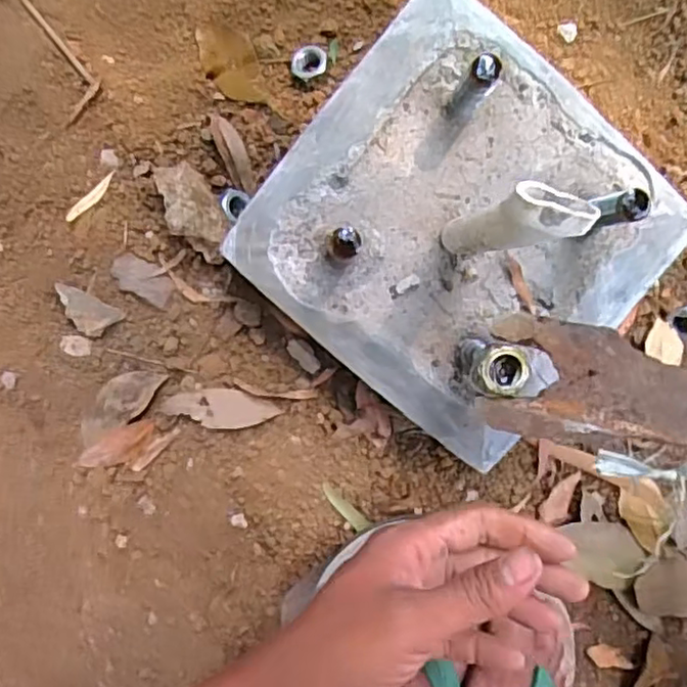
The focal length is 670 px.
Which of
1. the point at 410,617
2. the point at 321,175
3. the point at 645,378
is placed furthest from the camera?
the point at 321,175

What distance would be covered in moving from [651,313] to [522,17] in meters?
0.212

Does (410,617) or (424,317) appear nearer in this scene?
(410,617)

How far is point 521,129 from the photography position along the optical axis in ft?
1.220

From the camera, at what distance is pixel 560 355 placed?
314mm

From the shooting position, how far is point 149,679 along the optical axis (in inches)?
17.66

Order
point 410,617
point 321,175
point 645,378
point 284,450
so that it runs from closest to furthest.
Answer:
point 410,617 < point 645,378 < point 321,175 < point 284,450

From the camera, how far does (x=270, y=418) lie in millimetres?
433

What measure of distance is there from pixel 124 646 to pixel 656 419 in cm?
36.4

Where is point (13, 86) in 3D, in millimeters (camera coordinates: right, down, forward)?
(-227, -177, 461)

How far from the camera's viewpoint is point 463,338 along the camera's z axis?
0.381 m

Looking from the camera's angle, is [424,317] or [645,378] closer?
[645,378]

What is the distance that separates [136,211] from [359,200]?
17.1 cm

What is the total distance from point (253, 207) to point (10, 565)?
0.292 meters

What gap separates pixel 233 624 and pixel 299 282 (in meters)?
0.239

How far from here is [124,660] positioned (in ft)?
1.466

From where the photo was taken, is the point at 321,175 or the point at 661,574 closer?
the point at 321,175

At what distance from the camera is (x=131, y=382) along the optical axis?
44.3 centimetres

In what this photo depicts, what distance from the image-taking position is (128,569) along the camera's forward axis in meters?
0.442

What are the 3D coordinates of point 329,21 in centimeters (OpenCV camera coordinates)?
(-0.9, -21.7, 45.1)

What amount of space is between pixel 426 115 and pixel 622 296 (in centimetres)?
15.1

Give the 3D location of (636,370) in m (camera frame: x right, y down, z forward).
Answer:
(0.132, 0.012, 0.302)

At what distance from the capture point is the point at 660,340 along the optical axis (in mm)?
440
